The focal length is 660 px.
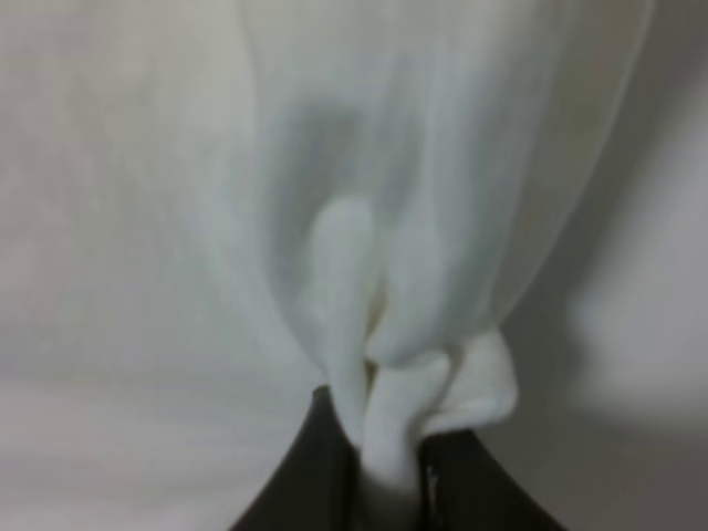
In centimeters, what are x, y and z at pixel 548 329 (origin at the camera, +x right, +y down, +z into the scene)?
(4.0, 1.2, 13.6)

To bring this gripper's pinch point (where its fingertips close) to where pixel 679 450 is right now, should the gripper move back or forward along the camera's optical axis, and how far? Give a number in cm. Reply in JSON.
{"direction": "back", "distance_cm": 2.4}

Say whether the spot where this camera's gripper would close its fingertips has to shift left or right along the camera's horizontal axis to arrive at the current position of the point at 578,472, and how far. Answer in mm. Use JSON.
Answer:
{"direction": "right", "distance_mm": 44}

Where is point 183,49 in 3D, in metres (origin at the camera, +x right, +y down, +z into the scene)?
(-0.032, -0.042, 0.128)

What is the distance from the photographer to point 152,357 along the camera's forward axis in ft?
0.472

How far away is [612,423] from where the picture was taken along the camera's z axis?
0.460 ft

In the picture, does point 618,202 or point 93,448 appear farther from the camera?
point 618,202

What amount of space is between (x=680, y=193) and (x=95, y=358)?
0.123m

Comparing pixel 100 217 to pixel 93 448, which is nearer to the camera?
pixel 93 448

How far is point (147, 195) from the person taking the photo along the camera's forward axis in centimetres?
13.6

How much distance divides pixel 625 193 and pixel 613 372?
0.037 m

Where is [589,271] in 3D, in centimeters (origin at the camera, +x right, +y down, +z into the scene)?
(4.7, 0.0, 13.3)

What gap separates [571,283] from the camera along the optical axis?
5.26 inches

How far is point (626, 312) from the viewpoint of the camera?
0.443 ft

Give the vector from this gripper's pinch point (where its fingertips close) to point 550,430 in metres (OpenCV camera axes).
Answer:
(0.037, 0.004, 0.023)

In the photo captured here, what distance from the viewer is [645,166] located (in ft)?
0.416

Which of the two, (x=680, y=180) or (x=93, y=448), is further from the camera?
(x=680, y=180)

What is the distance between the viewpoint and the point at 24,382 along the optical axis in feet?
0.472

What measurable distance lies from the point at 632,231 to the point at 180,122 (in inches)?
3.57

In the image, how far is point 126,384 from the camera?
14.5cm

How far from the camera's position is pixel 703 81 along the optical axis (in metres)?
0.122

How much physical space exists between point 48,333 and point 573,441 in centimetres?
11.3

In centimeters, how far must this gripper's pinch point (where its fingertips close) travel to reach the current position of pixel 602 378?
5.1

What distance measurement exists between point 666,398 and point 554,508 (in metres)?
0.034

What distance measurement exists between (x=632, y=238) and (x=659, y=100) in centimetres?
2.6
